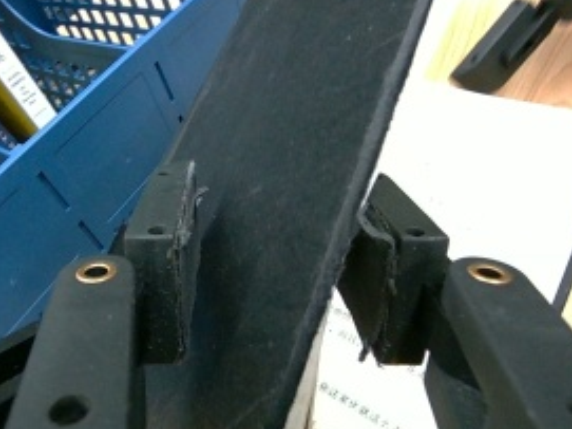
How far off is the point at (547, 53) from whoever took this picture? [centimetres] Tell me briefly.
It's 30.6 centimeters away.

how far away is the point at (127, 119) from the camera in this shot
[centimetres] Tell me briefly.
That's 22.4 centimeters.

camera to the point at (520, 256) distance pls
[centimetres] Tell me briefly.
22.0 centimeters, roughly.

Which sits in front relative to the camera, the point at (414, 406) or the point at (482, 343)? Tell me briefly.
That's the point at (482, 343).

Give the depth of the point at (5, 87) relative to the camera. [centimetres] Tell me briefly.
22.2 centimeters or so.

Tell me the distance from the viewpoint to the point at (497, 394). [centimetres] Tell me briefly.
It's about 6.0 centimeters away.

